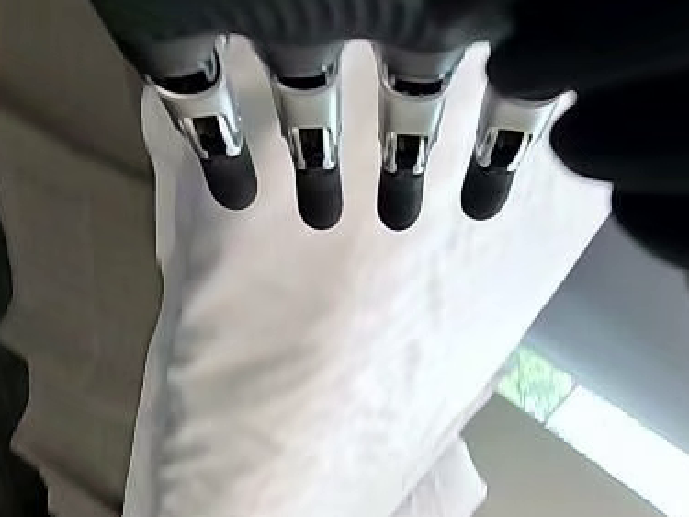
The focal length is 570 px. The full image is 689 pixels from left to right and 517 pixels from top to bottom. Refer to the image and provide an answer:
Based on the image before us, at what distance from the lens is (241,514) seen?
49.4cm

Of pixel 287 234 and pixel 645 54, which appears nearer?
pixel 645 54

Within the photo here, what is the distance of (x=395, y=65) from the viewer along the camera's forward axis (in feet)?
0.387

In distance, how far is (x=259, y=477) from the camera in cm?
45.3

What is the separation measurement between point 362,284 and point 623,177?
10.98 inches

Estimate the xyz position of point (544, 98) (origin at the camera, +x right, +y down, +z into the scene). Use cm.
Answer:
(3.4, -2.6, 9.8)

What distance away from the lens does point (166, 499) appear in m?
0.498

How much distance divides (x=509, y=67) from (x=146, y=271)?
1.249 feet

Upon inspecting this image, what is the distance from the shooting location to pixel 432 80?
12.3 centimetres

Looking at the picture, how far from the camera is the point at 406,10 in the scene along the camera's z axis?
78 millimetres

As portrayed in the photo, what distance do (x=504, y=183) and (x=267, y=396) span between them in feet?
0.900

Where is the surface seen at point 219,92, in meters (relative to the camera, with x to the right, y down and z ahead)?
(-0.024, -0.032, 0.124)

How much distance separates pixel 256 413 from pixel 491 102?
1.044 ft

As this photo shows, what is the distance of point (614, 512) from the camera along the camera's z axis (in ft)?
6.597

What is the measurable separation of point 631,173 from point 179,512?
0.527 metres

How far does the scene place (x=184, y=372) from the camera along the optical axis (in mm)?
387

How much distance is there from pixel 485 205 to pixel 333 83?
0.054m

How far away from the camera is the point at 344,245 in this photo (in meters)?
0.325

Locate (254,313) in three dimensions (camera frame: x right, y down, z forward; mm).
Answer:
(-53, 34, 345)
